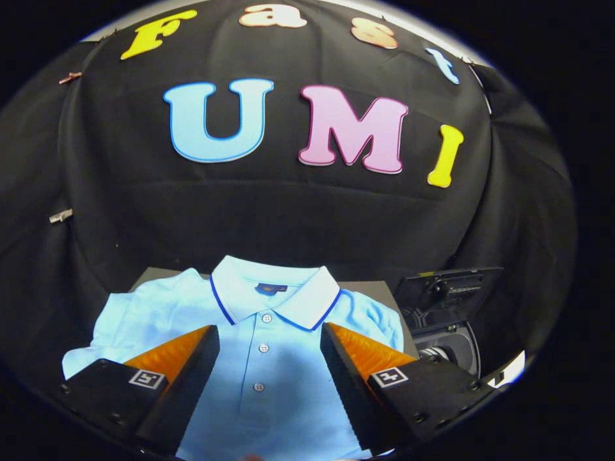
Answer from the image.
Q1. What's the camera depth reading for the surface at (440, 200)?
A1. 0.780 meters.

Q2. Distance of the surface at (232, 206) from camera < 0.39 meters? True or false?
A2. False.

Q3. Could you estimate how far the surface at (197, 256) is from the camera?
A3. 0.742 meters.

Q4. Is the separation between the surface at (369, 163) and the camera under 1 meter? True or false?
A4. True.

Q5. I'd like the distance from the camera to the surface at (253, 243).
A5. 0.753 meters.

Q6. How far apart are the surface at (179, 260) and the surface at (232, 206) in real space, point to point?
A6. 0.367 meters.

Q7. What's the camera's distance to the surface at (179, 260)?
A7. 0.736 meters.

